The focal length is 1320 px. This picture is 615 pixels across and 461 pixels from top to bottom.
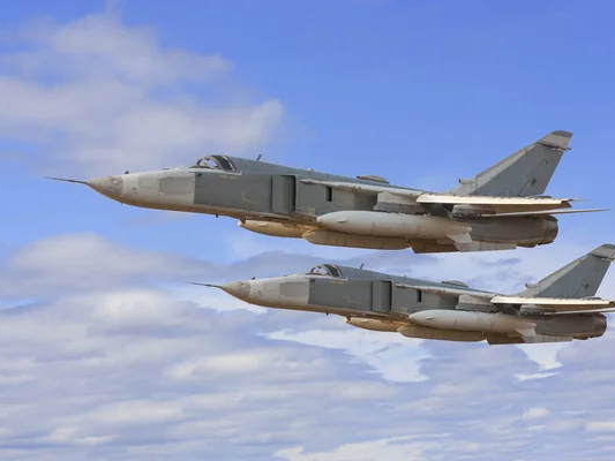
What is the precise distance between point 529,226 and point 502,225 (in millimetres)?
1179

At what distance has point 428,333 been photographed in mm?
60019

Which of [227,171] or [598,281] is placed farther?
[598,281]

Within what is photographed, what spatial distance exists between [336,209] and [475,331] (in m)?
10.4

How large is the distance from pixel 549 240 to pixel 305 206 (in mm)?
11362

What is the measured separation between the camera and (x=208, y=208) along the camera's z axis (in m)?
51.8

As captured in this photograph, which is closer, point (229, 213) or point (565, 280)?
point (229, 213)

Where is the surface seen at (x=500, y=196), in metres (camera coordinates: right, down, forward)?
(8.57, -1.51, 58.64)

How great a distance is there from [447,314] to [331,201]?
8.19m

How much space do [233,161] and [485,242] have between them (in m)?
11.7

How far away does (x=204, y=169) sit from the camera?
51.9 metres

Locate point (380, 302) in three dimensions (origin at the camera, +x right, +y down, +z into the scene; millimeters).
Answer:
(3207, 3182, 58212)

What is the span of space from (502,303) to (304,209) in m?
12.6

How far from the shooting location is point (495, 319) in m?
60.0

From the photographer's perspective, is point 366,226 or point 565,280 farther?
point 565,280

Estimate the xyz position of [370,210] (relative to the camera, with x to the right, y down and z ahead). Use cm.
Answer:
(261, -83, 5428)

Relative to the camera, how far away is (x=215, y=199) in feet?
170

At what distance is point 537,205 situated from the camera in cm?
5457

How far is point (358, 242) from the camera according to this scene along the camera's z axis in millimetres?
54902

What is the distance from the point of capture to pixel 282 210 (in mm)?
52815

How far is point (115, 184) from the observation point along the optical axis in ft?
163
